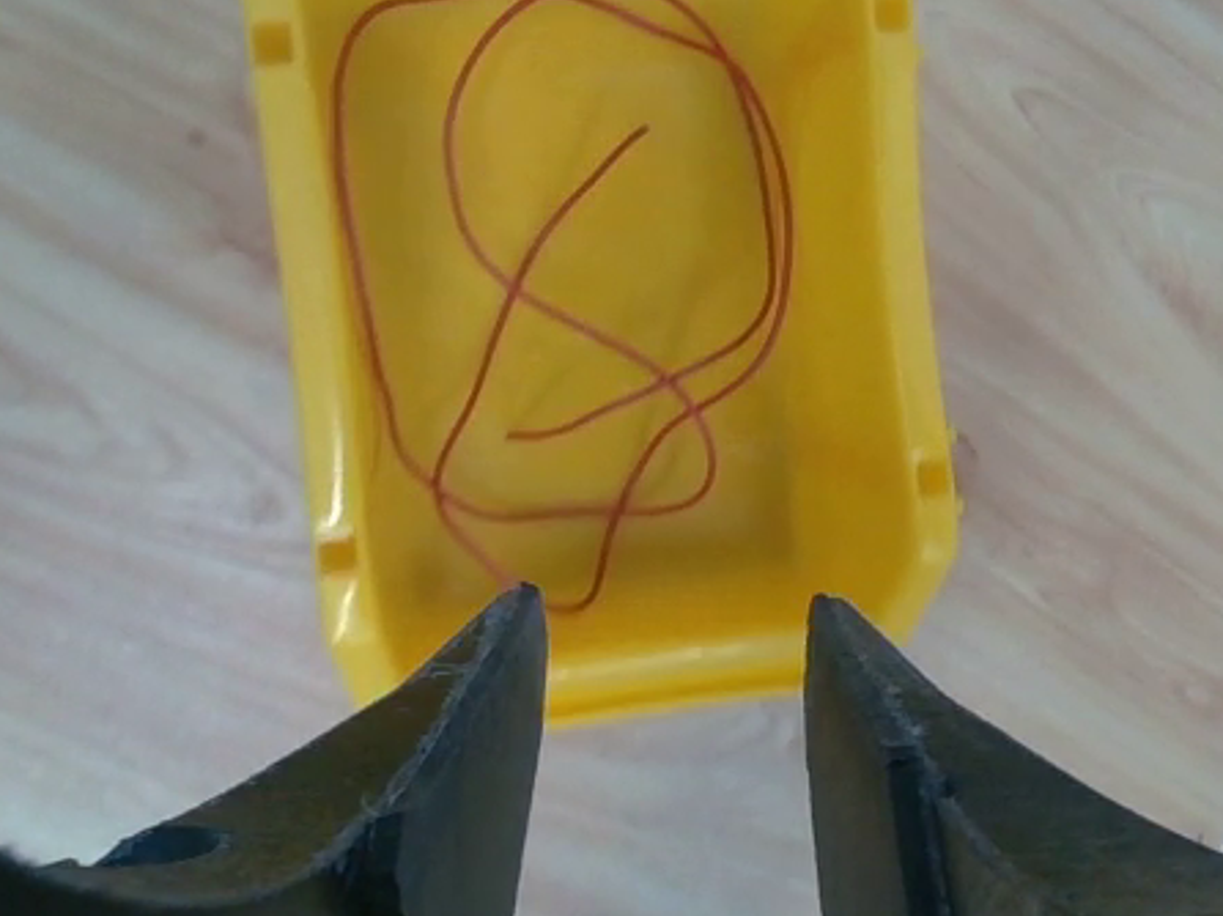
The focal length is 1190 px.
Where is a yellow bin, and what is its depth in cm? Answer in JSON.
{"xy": [585, 53], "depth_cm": 28.3}
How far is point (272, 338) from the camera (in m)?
0.280
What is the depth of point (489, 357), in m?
0.286
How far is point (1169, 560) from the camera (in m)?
0.333
